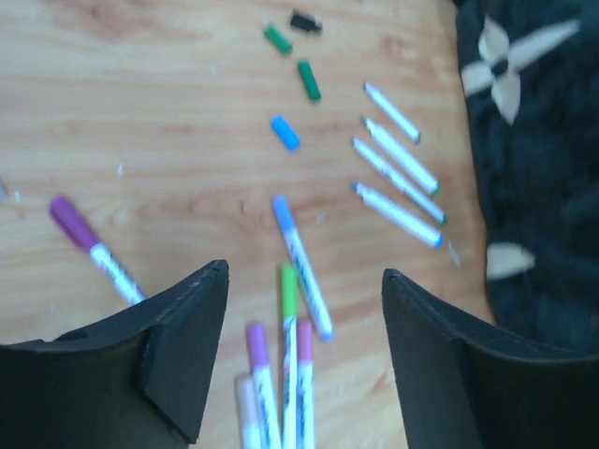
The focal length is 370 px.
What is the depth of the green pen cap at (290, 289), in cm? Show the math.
True size ≈ 4.0 cm
Opposite edges: (290, 265), (290, 316)
Apparent size = 316 − 265 = 51 px
Depth = focal length × true size ÷ apparent size = 370 × 4.0 ÷ 51 = 29.0 cm
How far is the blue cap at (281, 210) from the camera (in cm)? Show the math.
True size ≈ 2.8 cm
Opposite edges: (277, 197), (288, 228)
Apparent size = √((288 − 277)² + (228 − 197)²) = 33 px
Depth = focal length × true size ÷ apparent size = 370 × 2.8 ÷ 33 = 31.4 cm
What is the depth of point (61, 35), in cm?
28.0
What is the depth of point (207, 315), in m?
0.121
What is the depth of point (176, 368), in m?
0.093
